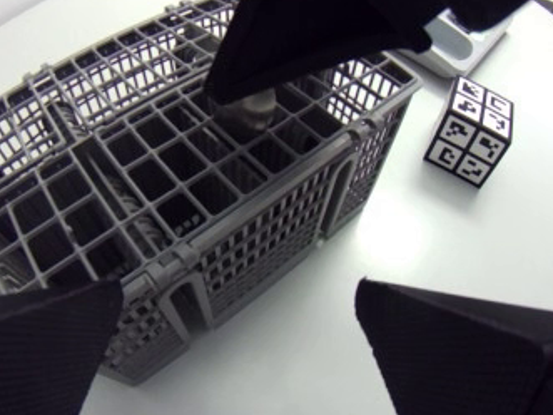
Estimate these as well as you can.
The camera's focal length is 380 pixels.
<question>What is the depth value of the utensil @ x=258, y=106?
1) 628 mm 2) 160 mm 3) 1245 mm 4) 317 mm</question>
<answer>2</answer>
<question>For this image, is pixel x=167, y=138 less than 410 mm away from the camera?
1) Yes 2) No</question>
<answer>1</answer>
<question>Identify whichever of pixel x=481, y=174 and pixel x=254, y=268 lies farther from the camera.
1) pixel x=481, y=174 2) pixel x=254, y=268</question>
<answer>1</answer>
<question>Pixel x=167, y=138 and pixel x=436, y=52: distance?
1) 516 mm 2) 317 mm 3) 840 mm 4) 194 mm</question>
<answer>2</answer>
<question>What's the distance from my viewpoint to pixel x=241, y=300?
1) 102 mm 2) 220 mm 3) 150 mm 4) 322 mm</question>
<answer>2</answer>
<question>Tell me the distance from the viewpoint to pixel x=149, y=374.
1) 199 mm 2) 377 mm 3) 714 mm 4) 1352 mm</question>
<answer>1</answer>
